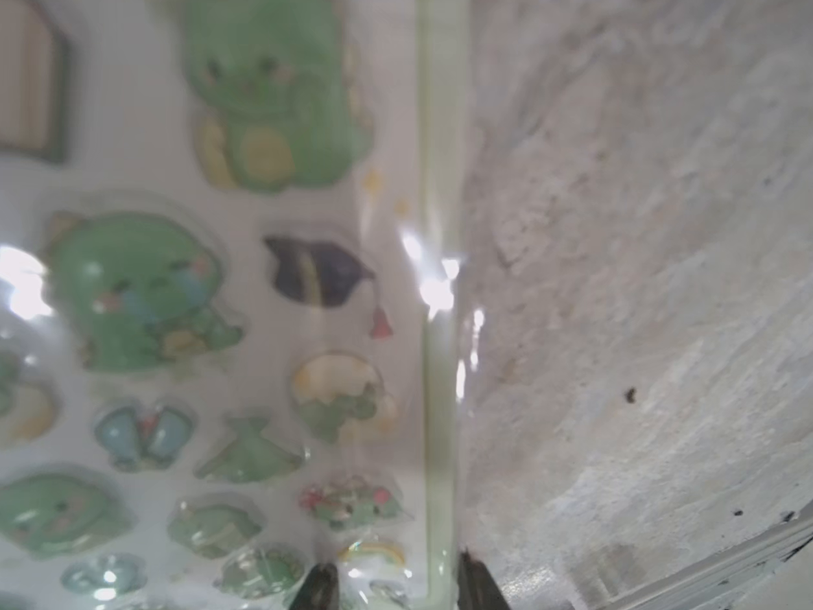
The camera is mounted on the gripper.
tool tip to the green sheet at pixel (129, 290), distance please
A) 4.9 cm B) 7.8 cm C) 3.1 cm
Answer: B
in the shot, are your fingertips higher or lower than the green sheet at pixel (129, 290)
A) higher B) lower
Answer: B
